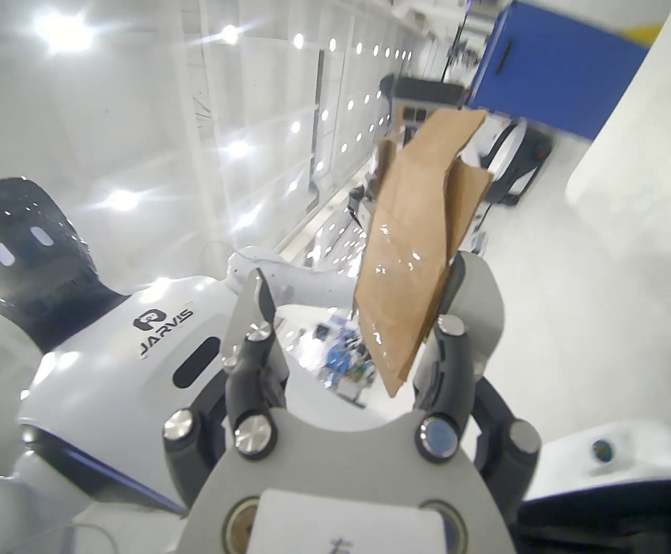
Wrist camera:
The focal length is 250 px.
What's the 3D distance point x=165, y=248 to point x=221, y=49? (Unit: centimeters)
299.4 cm
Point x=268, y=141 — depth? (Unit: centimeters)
458.0 cm
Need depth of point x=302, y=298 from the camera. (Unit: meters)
0.601 m
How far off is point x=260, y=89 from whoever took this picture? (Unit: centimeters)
402.5 cm
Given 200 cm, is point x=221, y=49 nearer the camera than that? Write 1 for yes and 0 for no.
0
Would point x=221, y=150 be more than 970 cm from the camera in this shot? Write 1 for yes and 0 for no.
0
